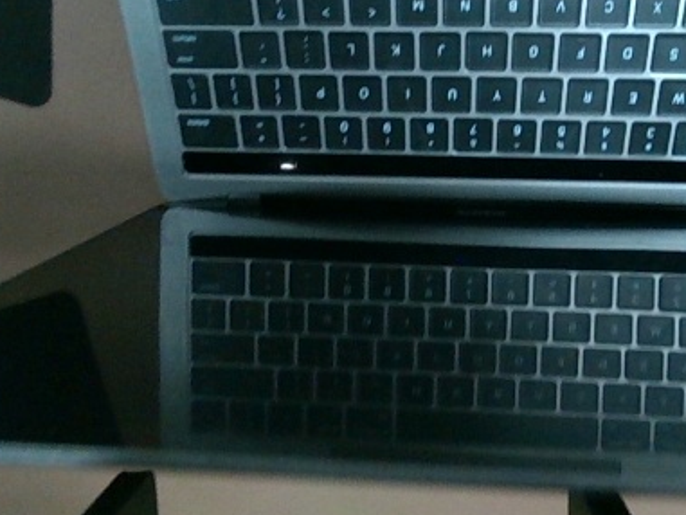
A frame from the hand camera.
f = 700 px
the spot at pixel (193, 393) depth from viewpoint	16.2 centimetres
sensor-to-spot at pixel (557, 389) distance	16.3 centimetres
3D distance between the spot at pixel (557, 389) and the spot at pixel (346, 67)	17.6 centimetres
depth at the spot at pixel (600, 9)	26.0 centimetres
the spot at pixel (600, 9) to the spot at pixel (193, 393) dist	21.0 centimetres
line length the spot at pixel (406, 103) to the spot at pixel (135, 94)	12.3 centimetres
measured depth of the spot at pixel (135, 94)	32.1 centimetres
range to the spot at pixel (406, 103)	29.4 centimetres
